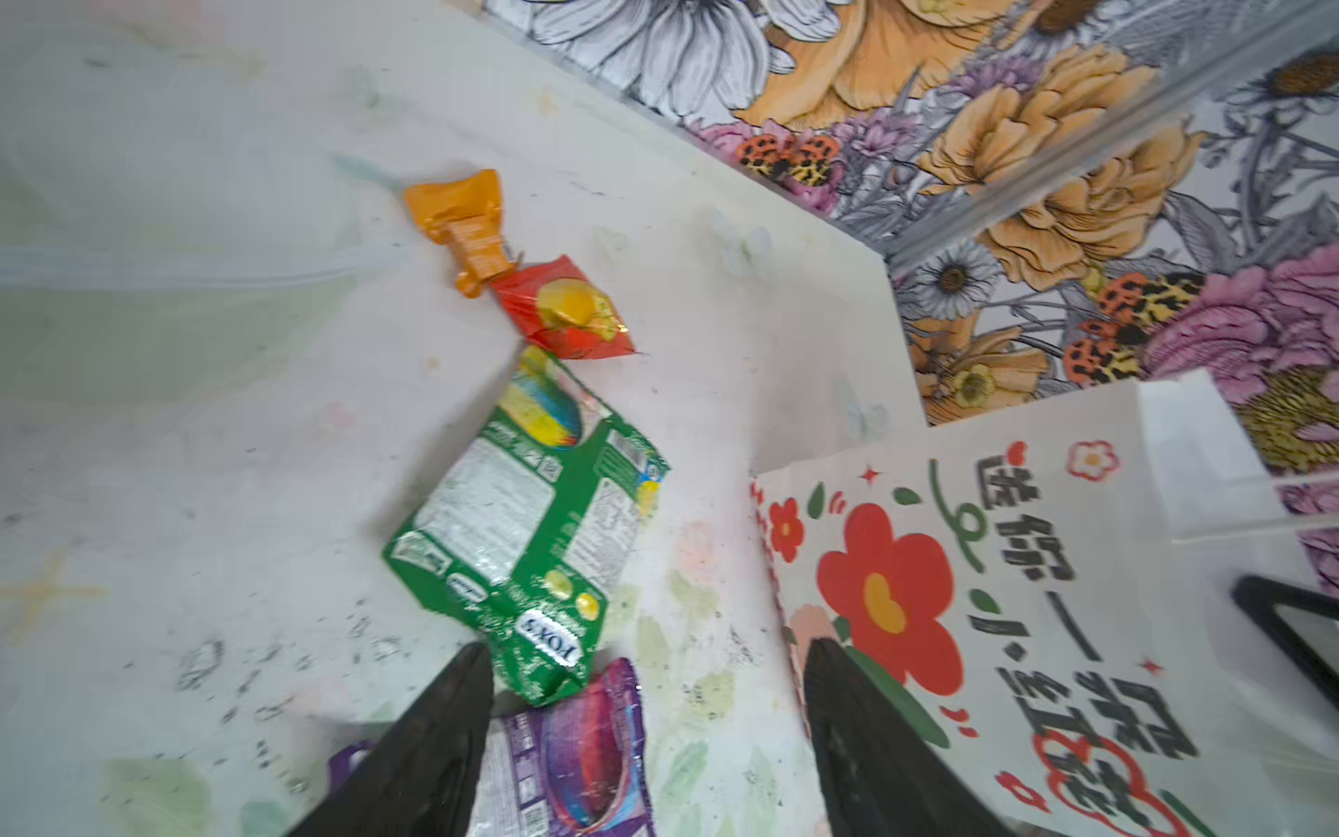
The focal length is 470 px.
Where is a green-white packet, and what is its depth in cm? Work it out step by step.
Location: (513, 547)
Endpoints: (477, 628), (623, 420)
Size in the image = √((623 - 477)² + (628 - 420)²) = 254 px
Real size ≈ 15.4 cm
Depth = focal length · real size / size in the image = 470 · 15.4 / 254 = 28.5 cm
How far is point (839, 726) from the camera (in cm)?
8.1
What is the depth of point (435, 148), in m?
0.343
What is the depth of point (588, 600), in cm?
28.3
